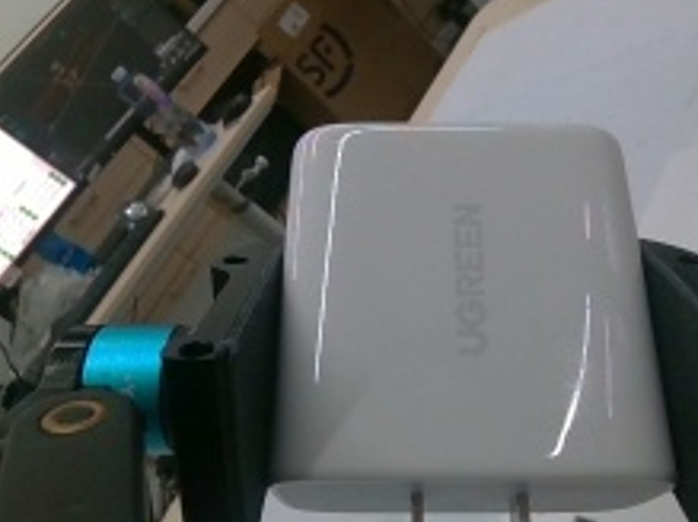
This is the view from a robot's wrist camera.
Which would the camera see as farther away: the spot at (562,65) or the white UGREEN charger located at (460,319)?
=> spot at (562,65)
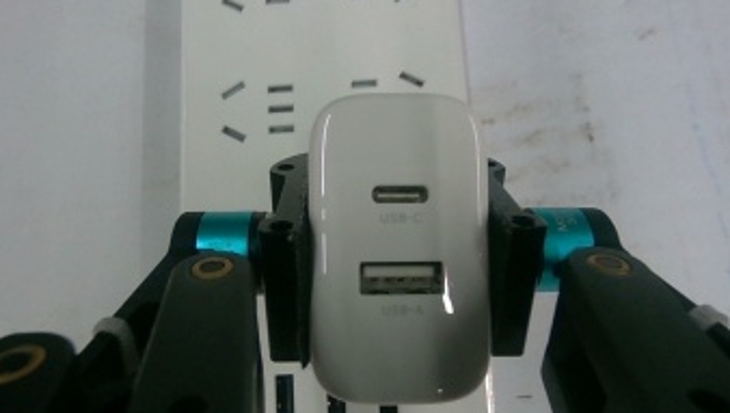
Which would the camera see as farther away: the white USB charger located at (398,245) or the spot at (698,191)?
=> spot at (698,191)
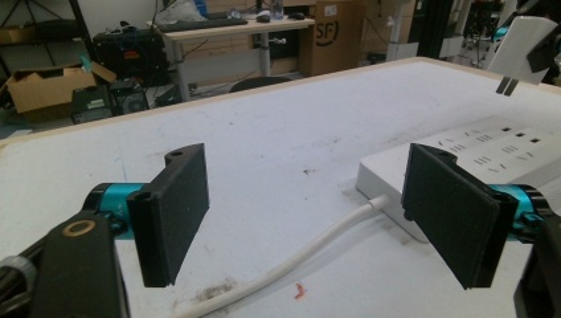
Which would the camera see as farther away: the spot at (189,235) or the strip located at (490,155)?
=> strip located at (490,155)
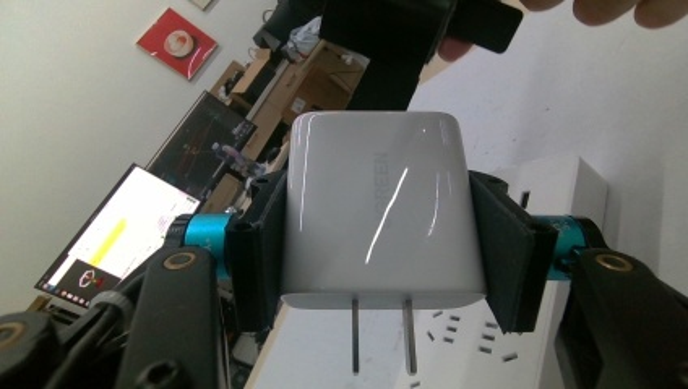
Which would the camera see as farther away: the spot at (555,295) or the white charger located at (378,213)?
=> spot at (555,295)
